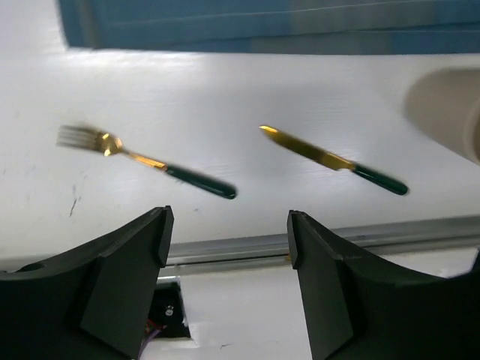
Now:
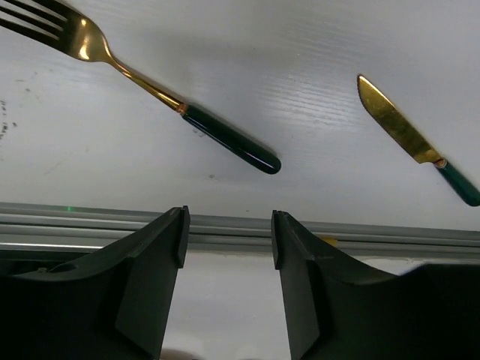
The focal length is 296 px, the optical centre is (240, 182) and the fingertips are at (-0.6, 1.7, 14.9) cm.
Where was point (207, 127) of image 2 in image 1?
[181, 176]
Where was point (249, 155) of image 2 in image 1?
[214, 189]
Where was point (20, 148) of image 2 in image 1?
[84, 211]
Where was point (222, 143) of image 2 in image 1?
[194, 184]
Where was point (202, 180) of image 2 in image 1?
[191, 214]
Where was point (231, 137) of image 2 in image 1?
[198, 179]
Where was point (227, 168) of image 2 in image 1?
[204, 201]
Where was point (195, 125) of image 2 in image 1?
[175, 177]
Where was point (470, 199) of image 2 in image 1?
[397, 190]
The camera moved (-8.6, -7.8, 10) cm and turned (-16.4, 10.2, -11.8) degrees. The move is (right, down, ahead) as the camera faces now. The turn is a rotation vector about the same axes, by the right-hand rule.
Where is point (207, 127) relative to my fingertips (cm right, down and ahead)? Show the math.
In image 1: (181, 176)
Lens distortion: small
Without the rotation = (181, 176) rotated by (16.4, -10.2, 11.8) degrees = (131, 66)
Disparity in x = 131 - 207 = -76 px
Pixels from centre = 131 - 240 = -109 px
Depth = (focal length * move right - pixels from centre * move ahead) / disparity = (296 * (-8.6) - (-109) * 10) / (-76) = (-2545.6 - (-1090)) / (-76) = -1455.6 / (-76) = 19.2 cm
Right of the camera = (x - centre x) * depth / focal length = (207 - 240) * 19.2 / 296 = -2.1 cm
Down from the camera = (y - centre y) * depth / focal length = (127 - 182) * 19.2 / 296 = -3.6 cm
Offset = (right, down, depth) - fingertips = (-2.1, -3.6, 19.2) - (-0.6, 1.7, 14.9) = (-1.5, -5.3, 4.3) cm
Between the fingers? no
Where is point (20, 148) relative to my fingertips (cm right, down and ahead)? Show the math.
In image 1: (84, 211)
Lens distortion: small
Without the rotation = (84, 211) rotated by (16.4, -10.2, 11.8) degrees = (9, 80)
Disparity in y = 80 - 148 = -68 px
Pixels from centre = 80 - 182 = -102 px
Depth = (focal length * move down - pixels from centre * move ahead) / disparity = (296 * (-7.8) - (-102) * 10) / (-68) = (-2308.8 - (-1020)) / (-68) = -1288.8 / (-68) = 19.0 cm
Right of the camera: about -14.3 cm
Down from the camera: about -2.2 cm
Offset = (right, down, depth) - fingertips = (-14.3, -2.2, 19.0) - (-0.6, 1.7, 14.9) = (-13.7, -3.9, 4.1) cm
Between the fingers? no
